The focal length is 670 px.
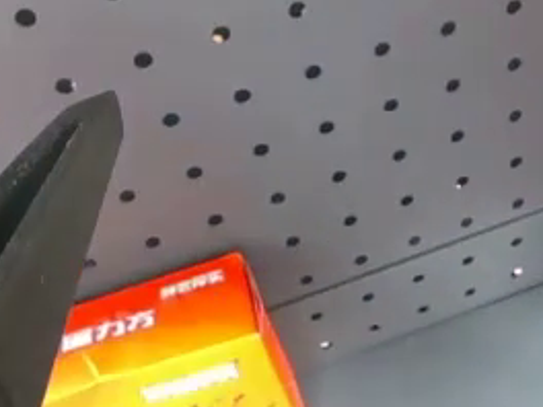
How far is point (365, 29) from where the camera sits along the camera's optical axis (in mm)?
214

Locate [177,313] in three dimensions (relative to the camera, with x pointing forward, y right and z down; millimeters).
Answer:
(245, -32, 38)

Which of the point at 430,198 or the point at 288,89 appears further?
the point at 430,198

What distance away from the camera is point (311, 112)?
0.760 feet

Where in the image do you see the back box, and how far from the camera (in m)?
(175,389), 0.246 m

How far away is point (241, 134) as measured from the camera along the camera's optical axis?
0.231 meters

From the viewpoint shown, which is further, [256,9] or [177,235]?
[177,235]

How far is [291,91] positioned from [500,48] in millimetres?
77

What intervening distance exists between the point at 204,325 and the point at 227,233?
3.8 cm

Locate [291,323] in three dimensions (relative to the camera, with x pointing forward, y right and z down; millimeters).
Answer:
(305, 10, 53)

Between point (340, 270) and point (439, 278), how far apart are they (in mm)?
52

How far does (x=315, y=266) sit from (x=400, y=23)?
0.112 metres

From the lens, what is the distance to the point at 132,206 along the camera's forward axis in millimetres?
242

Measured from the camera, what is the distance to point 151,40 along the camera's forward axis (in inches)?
7.85

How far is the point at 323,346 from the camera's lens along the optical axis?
1.059 ft

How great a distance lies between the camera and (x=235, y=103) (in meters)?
0.221

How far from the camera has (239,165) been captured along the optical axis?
0.787ft

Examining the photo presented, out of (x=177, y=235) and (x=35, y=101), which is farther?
(x=177, y=235)
